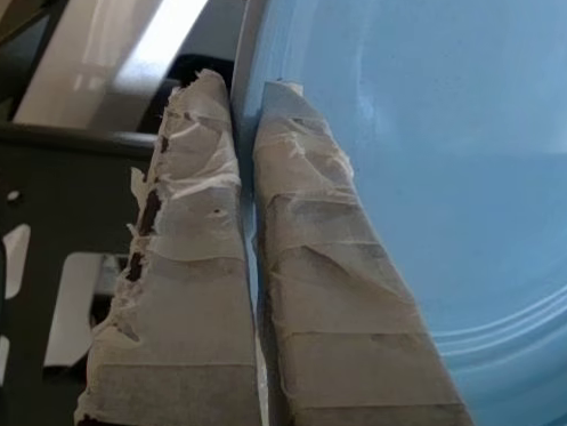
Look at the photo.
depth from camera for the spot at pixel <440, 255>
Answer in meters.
0.207 m
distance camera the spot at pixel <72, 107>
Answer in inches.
20.3 in
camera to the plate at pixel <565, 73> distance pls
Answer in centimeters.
19.8 cm
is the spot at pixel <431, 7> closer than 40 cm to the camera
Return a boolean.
True
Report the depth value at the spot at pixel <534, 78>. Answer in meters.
0.194 m
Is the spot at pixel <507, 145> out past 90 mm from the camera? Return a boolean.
True
